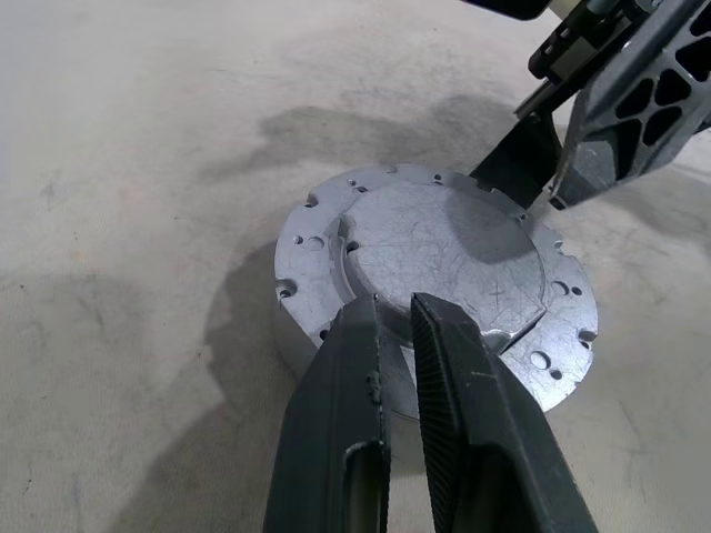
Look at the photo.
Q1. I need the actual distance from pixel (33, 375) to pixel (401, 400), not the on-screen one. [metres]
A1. Close to 0.101 m.

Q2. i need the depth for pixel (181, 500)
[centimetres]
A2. Roughly 10.5 cm.

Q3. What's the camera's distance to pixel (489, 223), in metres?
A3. Approximately 0.138 m.

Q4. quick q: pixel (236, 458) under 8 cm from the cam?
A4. no

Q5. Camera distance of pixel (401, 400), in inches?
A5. 4.0 in, roughly.

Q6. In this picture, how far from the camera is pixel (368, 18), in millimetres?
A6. Depth: 307 mm.

